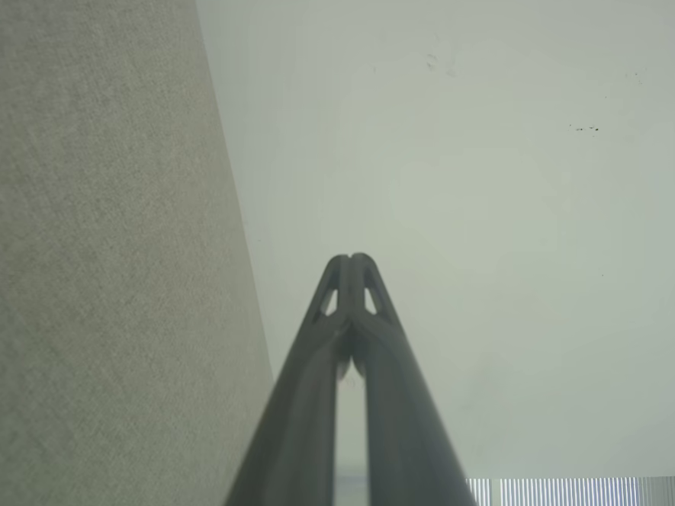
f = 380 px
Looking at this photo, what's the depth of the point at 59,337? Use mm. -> 180 mm
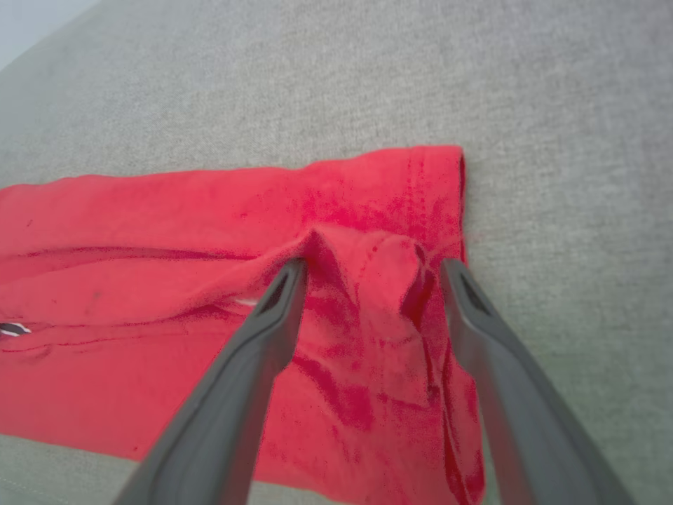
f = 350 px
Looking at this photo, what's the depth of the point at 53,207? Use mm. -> 208 mm
